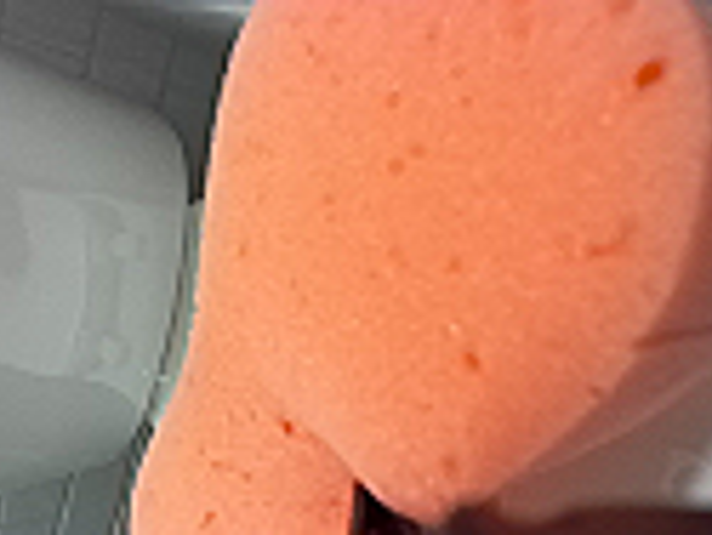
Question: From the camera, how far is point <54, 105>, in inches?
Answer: It's about 13.6 inches away.

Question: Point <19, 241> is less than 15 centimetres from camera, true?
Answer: No

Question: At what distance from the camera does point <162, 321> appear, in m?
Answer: 0.411 metres, roughly.

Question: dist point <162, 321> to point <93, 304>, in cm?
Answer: Approximately 6.1 centimetres.

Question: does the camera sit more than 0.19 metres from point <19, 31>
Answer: Yes

